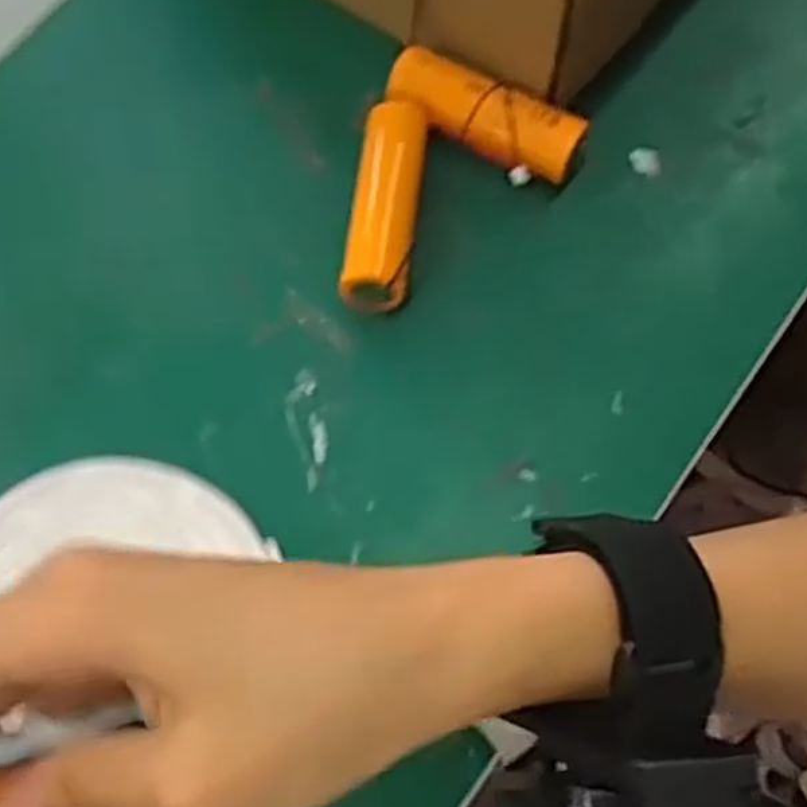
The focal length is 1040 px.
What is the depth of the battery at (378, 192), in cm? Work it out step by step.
Endpoints: (399, 99), (370, 312)
Physical span ≈ 7.5 cm
Span in pixels = √((399 - 370)² + (312 - 99)²) = 215 px
Distance = focal length × physical span / span in pixels = 1040 × 7.5 / 215 = 36.3 cm
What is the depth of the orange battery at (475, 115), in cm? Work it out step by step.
Endpoints: (389, 74), (575, 157)
Physical span ≈ 7.3 cm
Span in pixels = √((575 - 389)² + (157 - 74)²) = 204 px
Distance = focal length × physical span / span in pixels = 1040 × 7.3 / 204 = 37.2 cm
